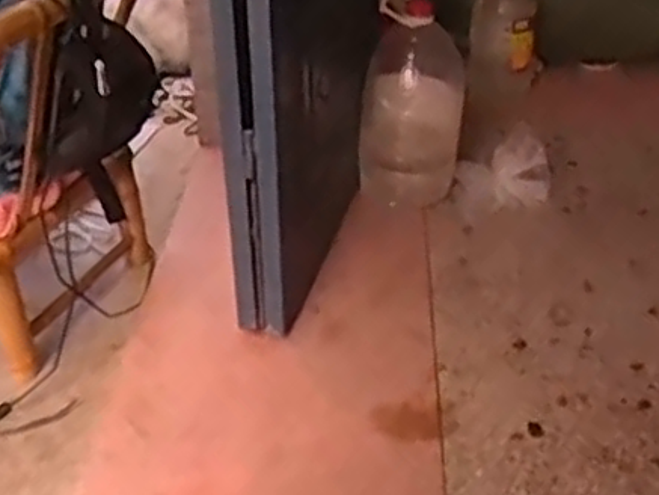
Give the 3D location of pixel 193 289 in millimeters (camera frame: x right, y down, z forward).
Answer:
(-232, 70, 1571)

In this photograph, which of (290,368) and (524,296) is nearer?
(290,368)

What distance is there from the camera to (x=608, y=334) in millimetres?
1490

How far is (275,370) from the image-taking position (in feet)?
4.520

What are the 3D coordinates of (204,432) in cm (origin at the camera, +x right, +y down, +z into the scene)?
(-17.4, 25.7, 129.0)

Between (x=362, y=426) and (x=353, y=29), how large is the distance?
2.538ft

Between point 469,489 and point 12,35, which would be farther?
point 469,489

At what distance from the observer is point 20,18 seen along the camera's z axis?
1.112 meters

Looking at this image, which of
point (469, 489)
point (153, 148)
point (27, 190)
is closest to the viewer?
point (469, 489)

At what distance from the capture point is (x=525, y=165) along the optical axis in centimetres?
184.8

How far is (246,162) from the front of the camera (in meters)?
1.300

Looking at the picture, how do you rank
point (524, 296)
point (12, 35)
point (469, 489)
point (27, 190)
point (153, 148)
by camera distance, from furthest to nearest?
1. point (153, 148)
2. point (524, 296)
3. point (27, 190)
4. point (469, 489)
5. point (12, 35)

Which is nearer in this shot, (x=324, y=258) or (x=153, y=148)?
(x=324, y=258)

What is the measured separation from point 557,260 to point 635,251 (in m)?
0.191

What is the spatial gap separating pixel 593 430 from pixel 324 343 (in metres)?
0.434

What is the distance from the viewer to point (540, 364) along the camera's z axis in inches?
55.98

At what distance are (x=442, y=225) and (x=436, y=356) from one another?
374mm

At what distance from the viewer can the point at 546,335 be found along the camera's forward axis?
148.8 cm

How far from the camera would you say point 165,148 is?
2.114 metres

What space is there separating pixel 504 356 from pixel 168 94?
124.8 cm

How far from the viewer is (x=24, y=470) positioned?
4.210ft

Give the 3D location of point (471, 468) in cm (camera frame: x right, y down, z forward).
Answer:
(19.4, 30.0, 124.0)

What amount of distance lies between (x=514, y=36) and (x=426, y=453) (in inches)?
51.28
